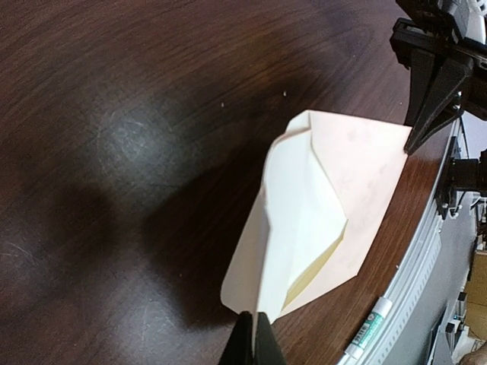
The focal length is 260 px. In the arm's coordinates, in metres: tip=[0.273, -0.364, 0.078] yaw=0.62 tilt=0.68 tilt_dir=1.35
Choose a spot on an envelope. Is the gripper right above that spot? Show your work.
Envelope: at (333, 167)
Where the gripper would land: (194, 273)
Error right in the image ≈ 0.068 m
Error up in the image ≈ 0.067 m
Image right, in the arm's axes = (cos(yaw), sin(yaw)) = (cos(0.62), sin(0.62)) = (0.814, 0.581)
Image up, in the arm's axes = (-sin(yaw), cos(yaw)) = (-0.581, 0.814)
Move = error right × image right + error up × image up = 0.068 × (0.814, 0.581) + 0.067 × (-0.581, 0.814) = (0.016, 0.094) m
New position = tip + move = (0.273, -0.364) + (0.016, 0.094) = (0.289, -0.270) m
Length of the move = √(0.016² + 0.094²) = 0.095 m
Lined up (within 0.02 m)? 0.095 ≥ 0.02, so no
